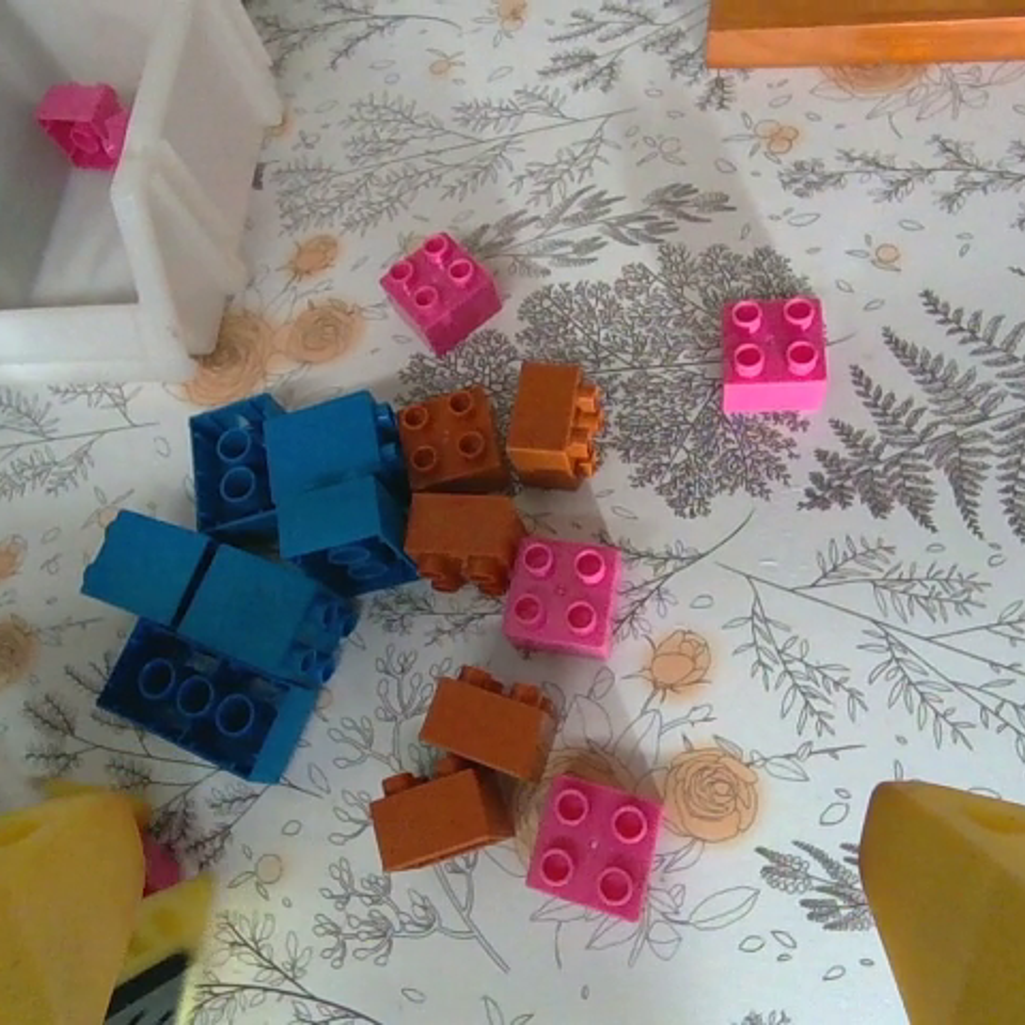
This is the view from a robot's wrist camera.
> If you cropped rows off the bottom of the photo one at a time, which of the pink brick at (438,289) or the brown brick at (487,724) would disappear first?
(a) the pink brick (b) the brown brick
b
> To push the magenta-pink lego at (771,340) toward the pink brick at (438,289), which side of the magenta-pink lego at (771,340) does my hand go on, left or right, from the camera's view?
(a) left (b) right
b
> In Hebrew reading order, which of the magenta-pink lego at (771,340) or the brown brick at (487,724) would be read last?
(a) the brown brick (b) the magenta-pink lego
a
